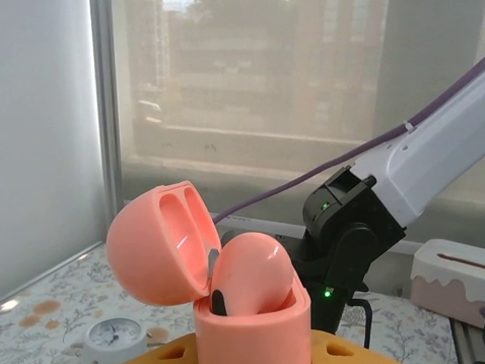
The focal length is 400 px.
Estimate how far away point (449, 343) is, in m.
0.60
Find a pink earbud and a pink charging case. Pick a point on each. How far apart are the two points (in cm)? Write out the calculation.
Pink earbud: pixel (254, 269), depth ~ 6.9 cm
Pink charging case: pixel (254, 356), depth ~ 6.3 cm
Offset in the image plane ~ 1.3 cm
Depth offset = 6.9 - 6.3 = 0.6 cm
Straight-line distance = sqrt(offset in the image plane**2 + depth offset**2) = sqrt(1.3**2 + 0.6**2) = 1.4 cm
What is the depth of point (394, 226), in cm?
32.3
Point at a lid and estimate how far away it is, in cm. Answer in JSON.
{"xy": [163, 236], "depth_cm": 6.2}
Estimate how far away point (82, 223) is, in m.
0.90
